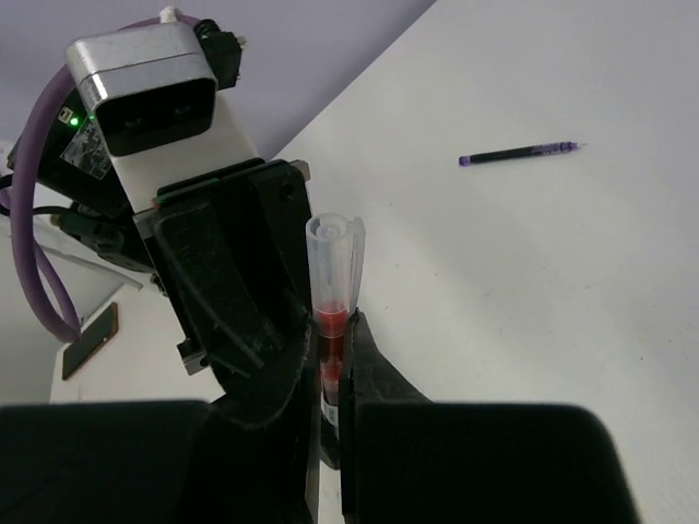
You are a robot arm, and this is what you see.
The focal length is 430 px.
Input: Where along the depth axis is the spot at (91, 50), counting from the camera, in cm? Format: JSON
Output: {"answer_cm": 13.8}
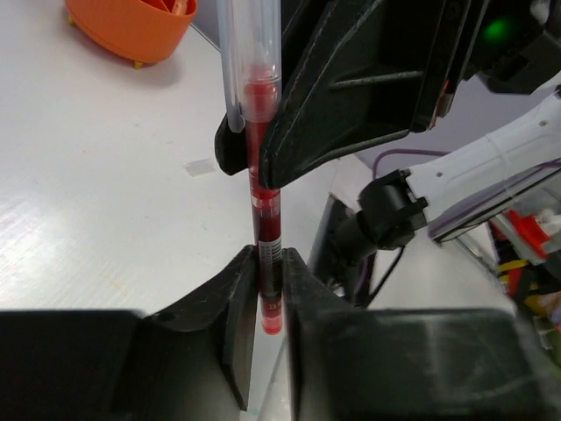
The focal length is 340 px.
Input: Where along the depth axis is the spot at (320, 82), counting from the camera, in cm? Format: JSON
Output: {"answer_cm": 10.3}
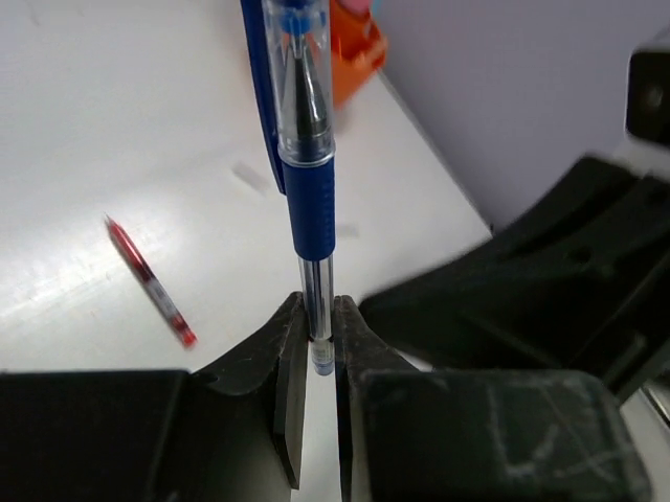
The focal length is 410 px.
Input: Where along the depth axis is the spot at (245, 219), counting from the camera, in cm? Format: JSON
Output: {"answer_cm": 40.6}
